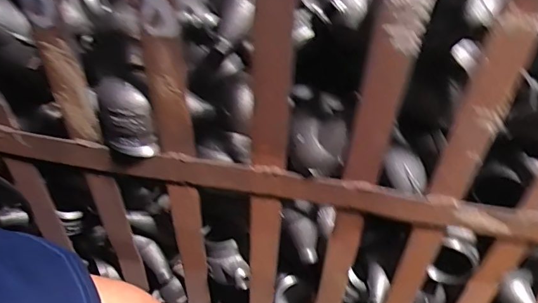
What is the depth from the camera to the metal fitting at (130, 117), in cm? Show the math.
Opposite edges: (118, 77), (133, 157)
Real size parallel to the image plane ≈ 9.2 cm
Apparent size = √((133 − 118)² + (157 − 77)²) = 81 px
Focal length ≈ 460 px
Distance = focal length × real size / apparent size = 460 × 9.2 / 81 = 52.2 cm
